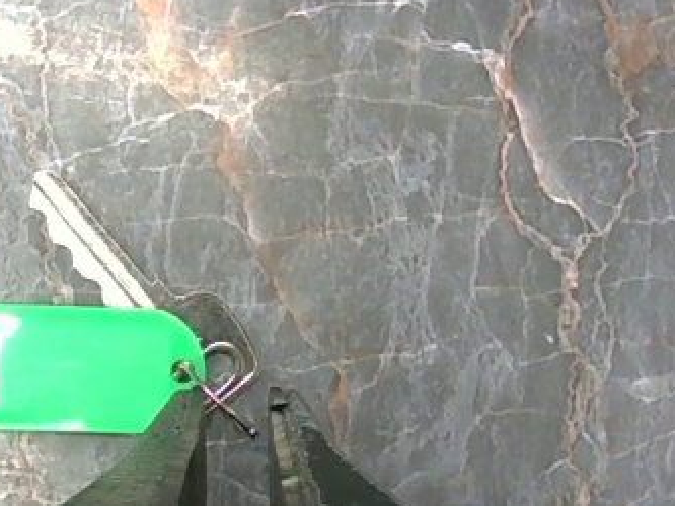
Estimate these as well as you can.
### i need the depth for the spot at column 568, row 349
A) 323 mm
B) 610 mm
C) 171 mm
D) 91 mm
C) 171 mm

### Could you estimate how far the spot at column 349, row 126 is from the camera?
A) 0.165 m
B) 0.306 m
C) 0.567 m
A) 0.165 m

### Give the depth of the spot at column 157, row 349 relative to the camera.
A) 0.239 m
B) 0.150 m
B) 0.150 m

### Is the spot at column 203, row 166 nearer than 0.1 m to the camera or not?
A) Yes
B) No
B) No

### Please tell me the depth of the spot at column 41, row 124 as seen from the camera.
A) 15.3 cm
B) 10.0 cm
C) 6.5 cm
A) 15.3 cm

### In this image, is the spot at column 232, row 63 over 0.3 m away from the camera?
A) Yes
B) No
B) No

